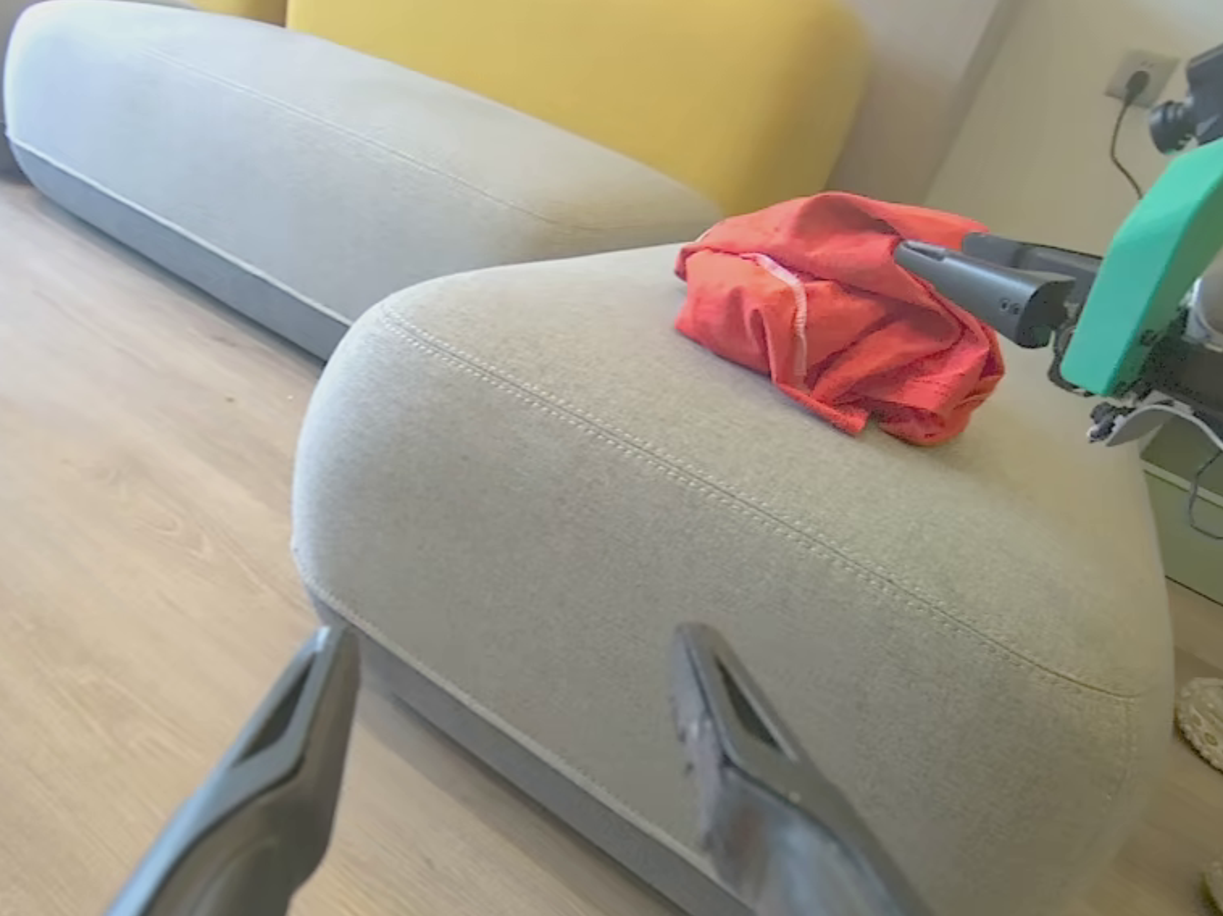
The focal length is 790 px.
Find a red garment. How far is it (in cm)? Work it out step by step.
Location: (807, 305)
Edges: (688, 283), (996, 341)
Size in the image = √((996 - 688)² + (341 - 283)²) = 313 px
Actual size ≈ 18.3 cm
Depth = focal length × actual size / size in the image = 790 × 18.3 / 313 = 46.2 cm
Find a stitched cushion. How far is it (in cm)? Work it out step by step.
Location: (570, 491)
Edges: (306, 423), (1169, 708)
Size in the image = √((1169 - 306)² + (708 - 423)²) = 909 px
Actual size ≈ 54.3 cm
Depth = focal length × actual size / size in the image = 790 × 54.3 / 909 = 47.2 cm
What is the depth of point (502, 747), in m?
0.572
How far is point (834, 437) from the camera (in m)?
0.465
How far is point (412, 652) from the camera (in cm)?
57.4
